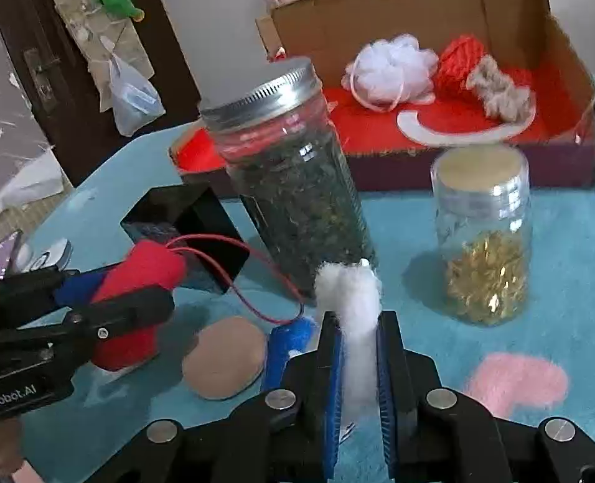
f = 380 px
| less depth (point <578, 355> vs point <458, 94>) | point <578, 355> |
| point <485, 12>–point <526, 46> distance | 6.2 centimetres |
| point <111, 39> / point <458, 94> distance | 147.1 centimetres |
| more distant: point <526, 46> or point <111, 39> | point <111, 39> |
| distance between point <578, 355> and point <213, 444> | 15.3 centimetres |
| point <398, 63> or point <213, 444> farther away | point <398, 63> |
